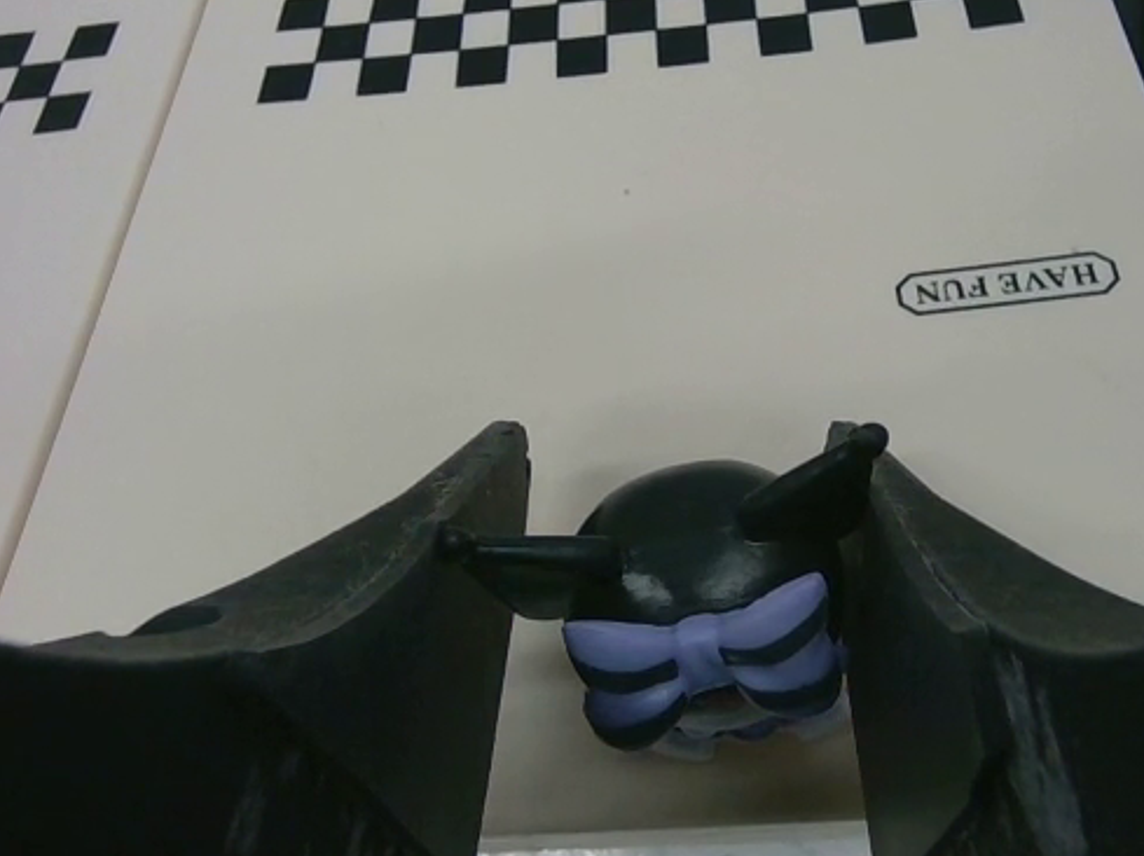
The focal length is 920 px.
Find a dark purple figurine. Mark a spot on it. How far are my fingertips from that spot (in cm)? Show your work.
Where the fingertips would meet: at (675, 442), depth ≈ 14.9 cm
Dark purple figurine: at (693, 590), depth ≈ 11.5 cm
Forward = object depth - fingertip depth = 11.5 - 14.9 = -3.4 cm
Right of the fingertips ≈ 0.4 cm
Down from the fingertips ≈ 1.4 cm
Straight-line distance = √(forward² + right² + down²) = √((-3.4)² + 0.4² + 1.4²) = 3.7 cm
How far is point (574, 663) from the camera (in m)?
0.115
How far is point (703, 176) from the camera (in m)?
0.199
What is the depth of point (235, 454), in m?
0.175
